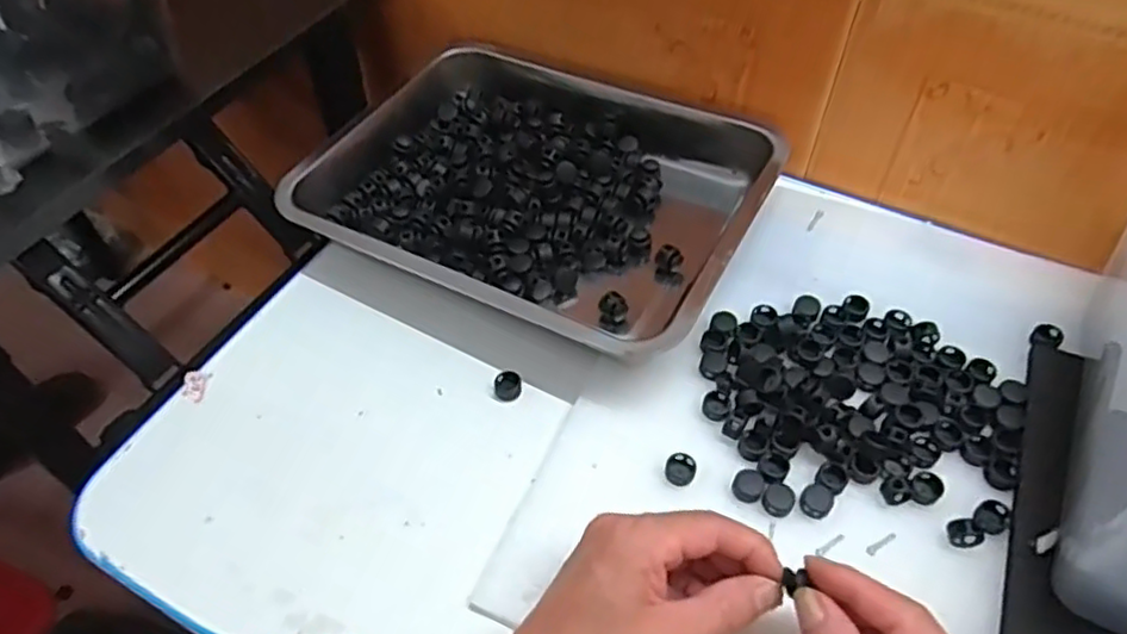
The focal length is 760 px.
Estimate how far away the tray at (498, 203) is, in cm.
56.5
